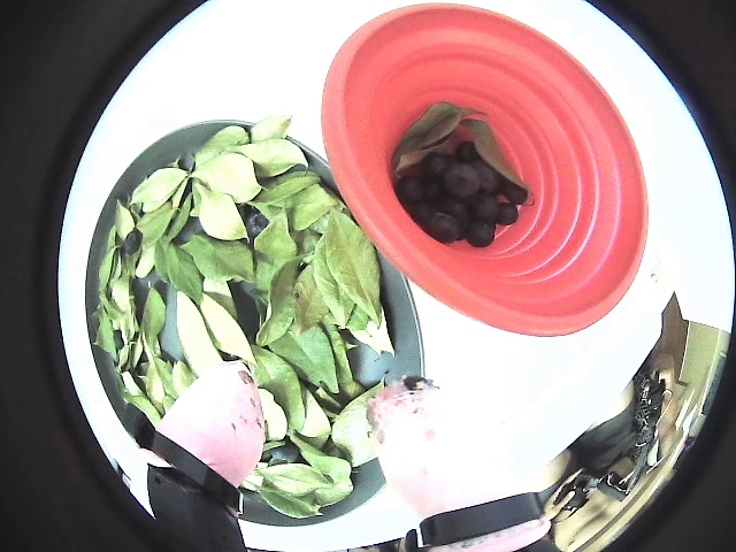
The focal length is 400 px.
The camera is separated from the spot at [420, 188] by seven inches.
